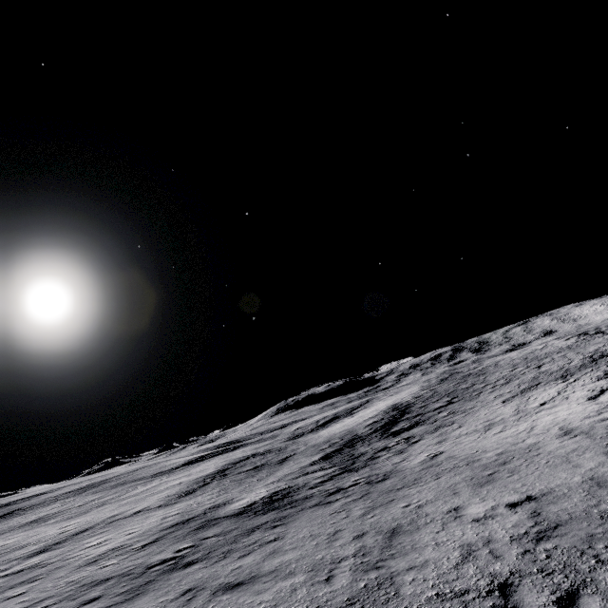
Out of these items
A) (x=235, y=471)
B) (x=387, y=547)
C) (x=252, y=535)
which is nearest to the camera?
(x=387, y=547)

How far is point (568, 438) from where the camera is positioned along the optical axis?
13.2m

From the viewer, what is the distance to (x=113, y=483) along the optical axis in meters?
49.2

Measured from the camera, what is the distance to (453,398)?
3052cm

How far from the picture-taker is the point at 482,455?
1445cm

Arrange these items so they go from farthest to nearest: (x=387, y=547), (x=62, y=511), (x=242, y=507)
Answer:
(x=62, y=511), (x=242, y=507), (x=387, y=547)

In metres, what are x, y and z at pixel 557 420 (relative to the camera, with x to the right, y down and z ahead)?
(13.42, 6.17, 16.11)

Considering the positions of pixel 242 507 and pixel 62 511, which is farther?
pixel 62 511

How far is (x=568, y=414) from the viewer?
16.4 metres

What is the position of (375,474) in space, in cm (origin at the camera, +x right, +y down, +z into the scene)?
(393, 935, 1667)

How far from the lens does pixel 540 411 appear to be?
18.8m

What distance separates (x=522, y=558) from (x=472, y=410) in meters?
19.9

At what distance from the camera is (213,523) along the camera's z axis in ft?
49.5

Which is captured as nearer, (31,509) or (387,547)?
(387,547)

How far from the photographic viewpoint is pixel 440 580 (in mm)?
6840

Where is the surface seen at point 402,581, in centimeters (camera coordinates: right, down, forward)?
(231, 653, 714)

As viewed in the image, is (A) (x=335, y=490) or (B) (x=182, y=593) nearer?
(B) (x=182, y=593)

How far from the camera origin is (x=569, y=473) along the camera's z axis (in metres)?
10.1

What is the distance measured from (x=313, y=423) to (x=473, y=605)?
165ft

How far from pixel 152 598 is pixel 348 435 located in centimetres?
2314

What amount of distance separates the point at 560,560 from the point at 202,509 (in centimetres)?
1812

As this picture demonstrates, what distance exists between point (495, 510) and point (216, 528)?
11940mm

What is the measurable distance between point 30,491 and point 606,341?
118646mm
